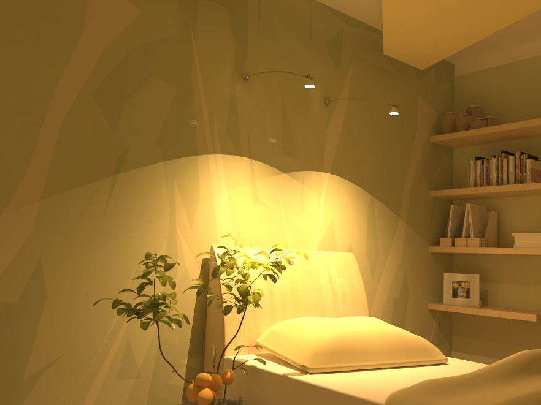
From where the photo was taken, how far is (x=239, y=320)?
2.57 metres

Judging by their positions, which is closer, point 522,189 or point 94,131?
point 94,131

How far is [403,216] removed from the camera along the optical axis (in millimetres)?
3721

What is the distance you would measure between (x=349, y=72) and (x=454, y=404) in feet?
7.50

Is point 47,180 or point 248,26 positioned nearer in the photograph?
point 47,180

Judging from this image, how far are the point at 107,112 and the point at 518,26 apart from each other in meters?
2.68

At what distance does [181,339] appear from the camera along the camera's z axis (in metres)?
2.58

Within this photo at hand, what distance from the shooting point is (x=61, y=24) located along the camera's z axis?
90.2 inches

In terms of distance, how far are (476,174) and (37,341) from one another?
2.93 metres

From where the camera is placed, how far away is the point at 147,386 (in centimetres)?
246

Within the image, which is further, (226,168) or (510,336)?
(510,336)

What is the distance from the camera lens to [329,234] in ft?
10.7

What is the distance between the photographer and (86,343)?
90.2 inches

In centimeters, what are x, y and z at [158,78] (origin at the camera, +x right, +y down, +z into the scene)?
(-53, -59, 257)

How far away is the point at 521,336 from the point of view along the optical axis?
11.9 ft

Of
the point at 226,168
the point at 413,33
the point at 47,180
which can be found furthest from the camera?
the point at 413,33

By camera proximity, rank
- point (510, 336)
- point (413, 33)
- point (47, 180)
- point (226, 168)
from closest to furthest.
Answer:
point (47, 180) < point (226, 168) < point (413, 33) < point (510, 336)

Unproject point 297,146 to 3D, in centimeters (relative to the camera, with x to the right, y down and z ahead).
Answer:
(15, -32, 312)

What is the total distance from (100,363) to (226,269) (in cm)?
69

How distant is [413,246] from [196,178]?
179 cm

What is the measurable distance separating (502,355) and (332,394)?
225cm

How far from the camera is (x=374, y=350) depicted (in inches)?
93.4

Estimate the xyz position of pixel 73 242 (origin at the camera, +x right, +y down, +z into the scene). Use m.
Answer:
(-0.83, 0.17, 2.28)
